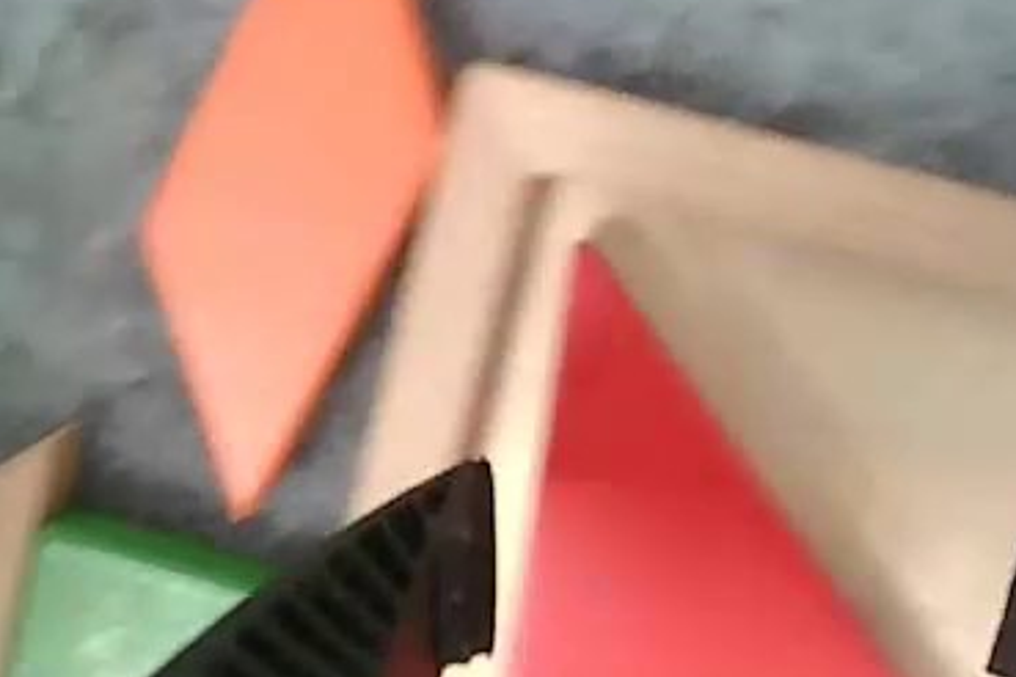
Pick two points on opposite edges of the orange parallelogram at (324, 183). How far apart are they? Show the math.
Actual size ≈ 2.7 cm
Endpoints: (190, 120), (412, 225)
Apparent size = √((412 − 190)² + (225 − 120)²) = 246 px
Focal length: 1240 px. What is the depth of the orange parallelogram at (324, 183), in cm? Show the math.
Distance from the camera = focal length × actual size / apparent size = 1240 × 2.7 / 246 = 13.6 cm
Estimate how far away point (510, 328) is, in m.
0.143
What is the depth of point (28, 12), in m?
0.146
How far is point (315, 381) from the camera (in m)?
0.138
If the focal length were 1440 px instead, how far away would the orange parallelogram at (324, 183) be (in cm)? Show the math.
Distance from the camera = focal length × actual size / apparent size = 1440 × 2.7 / 246 = 15.8 cm
